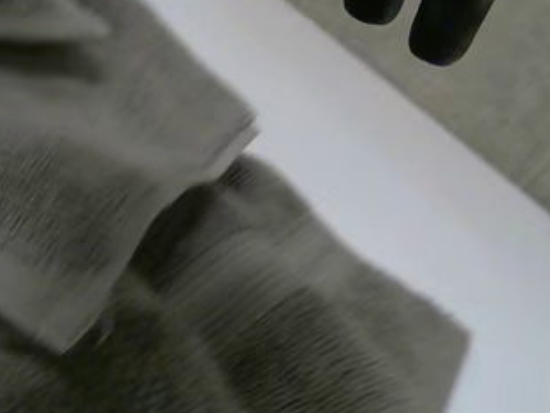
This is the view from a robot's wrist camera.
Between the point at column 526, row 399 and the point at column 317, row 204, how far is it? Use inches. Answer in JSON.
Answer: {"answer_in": 6.3}
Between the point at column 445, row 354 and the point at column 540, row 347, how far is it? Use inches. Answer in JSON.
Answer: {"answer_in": 4.5}
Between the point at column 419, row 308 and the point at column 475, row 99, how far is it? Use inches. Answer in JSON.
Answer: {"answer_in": 14.4}
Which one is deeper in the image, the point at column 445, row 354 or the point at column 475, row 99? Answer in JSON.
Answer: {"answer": "point at column 475, row 99"}
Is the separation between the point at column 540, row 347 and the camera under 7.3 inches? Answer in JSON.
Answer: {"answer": false}
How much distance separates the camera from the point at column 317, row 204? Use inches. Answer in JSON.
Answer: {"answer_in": 17.9}
